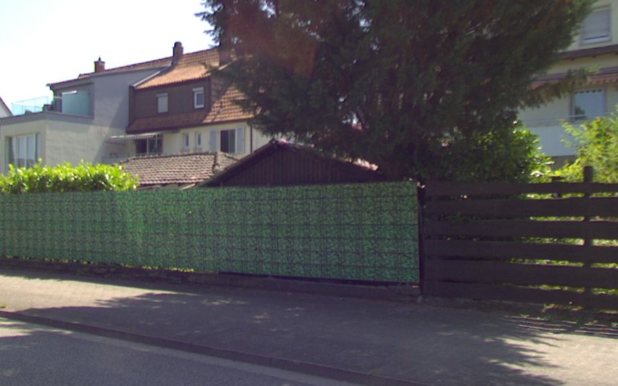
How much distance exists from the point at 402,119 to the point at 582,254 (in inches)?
103

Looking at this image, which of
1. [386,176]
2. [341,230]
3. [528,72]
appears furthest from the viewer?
[386,176]

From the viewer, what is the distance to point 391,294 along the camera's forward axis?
1019 cm

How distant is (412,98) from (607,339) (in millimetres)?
3634

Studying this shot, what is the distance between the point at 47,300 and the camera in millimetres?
9956

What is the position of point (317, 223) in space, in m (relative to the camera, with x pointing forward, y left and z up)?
(10.93, -0.10, -0.46)

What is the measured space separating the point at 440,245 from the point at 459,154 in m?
1.22

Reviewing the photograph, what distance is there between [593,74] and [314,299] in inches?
185

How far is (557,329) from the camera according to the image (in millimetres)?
8671

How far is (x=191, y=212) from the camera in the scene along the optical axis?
40.2 feet

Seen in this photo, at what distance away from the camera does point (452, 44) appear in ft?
28.9

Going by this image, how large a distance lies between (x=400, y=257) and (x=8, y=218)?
9364 millimetres

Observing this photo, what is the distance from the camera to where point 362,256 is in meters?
10.5

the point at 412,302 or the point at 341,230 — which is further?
the point at 341,230

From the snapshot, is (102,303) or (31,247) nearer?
(102,303)

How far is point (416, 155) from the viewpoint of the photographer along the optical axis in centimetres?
1043

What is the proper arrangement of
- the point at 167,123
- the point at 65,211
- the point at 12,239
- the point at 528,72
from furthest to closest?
the point at 167,123 > the point at 12,239 > the point at 65,211 > the point at 528,72

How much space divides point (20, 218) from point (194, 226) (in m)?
5.10

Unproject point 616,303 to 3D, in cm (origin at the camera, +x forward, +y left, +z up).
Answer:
(878, -345, -123)

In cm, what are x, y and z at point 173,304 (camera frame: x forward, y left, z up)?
(981, 192, -155)

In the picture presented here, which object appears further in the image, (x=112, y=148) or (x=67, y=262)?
(x=112, y=148)

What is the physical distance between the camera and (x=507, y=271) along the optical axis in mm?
9430

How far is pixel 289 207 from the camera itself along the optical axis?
1121 centimetres
